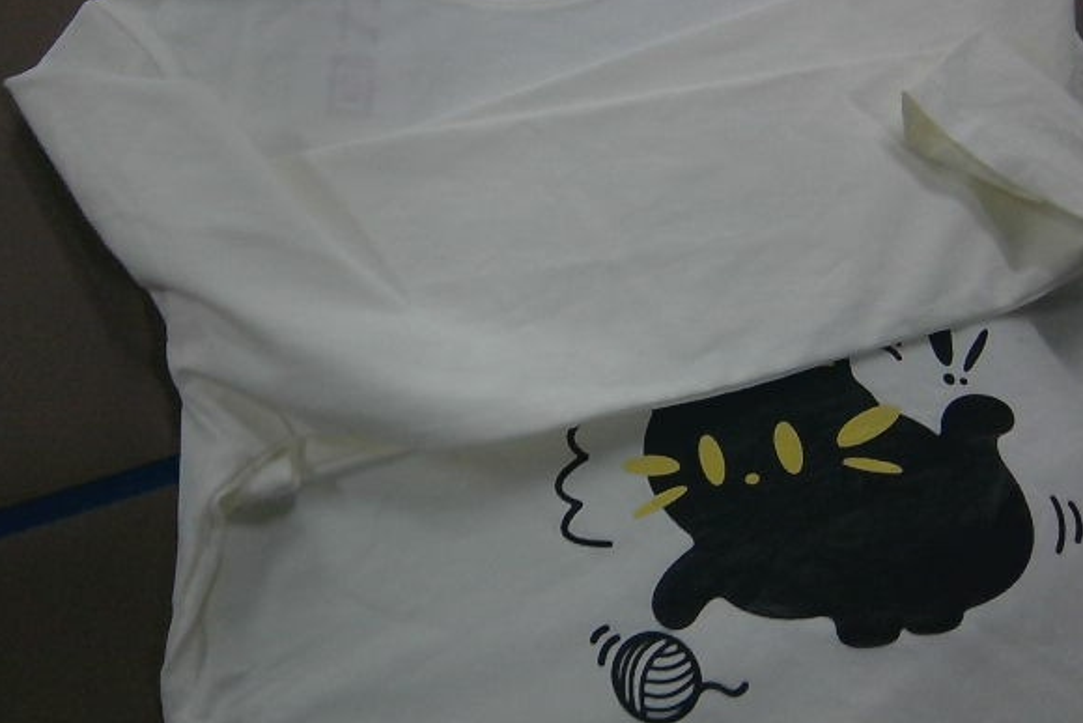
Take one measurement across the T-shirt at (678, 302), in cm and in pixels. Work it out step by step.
Real span ≈ 34.6 cm
Endpoints: (160, 304), (1030, 301)
Apparent span = √((1030 − 160)² + (304 − 301)²) = 870 px
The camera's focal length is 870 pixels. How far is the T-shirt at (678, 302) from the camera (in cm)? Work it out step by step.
Depth = focal length × real span ÷ apparent span = 870 × 34.6 ÷ 870 = 34.6 cm
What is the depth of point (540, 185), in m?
0.356
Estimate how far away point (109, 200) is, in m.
0.341
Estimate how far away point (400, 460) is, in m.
0.314
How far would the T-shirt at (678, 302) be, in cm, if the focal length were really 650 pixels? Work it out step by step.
Depth = focal length × real span ÷ apparent span = 650 × 34.6 ÷ 870 = 25.9 cm
